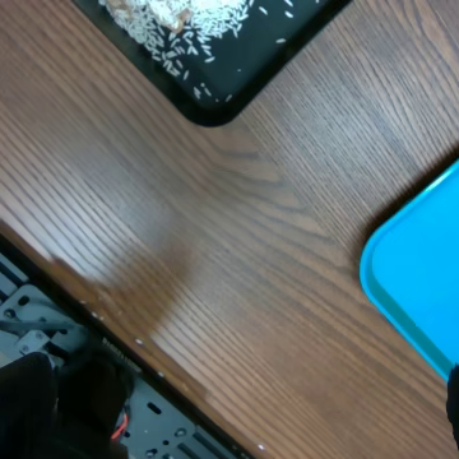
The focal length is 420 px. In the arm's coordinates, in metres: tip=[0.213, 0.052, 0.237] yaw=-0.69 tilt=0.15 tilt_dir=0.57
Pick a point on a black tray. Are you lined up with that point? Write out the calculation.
Black tray: pixel (250, 55)
Going straight down, the gripper lands at: (240, 175)
Error right in the picture ≈ 0.008 m
Error up in the picture ≈ 0.089 m
Picture right, in the arm's axes = (cos(yaw), sin(yaw)) = (cos(-0.69), sin(-0.69)) = (0.771, -0.637)
Picture up, in the arm's axes = (-sin(yaw), cos(yaw)) = (0.637, 0.771)
Move = error right · picture right + error up · picture up = 0.008 · (0.771, -0.637) + 0.089 · (0.637, 0.771) = (0.063, 0.064) m
Goal = tip + move = (0.213, 0.052) + (0.063, 0.064) = (0.276, 0.116) m
Length of the move = √(0.063² + 0.064²) = 0.090 m
Lined up (within 0.02 m)? 0.090 ≥ 0.02, so no
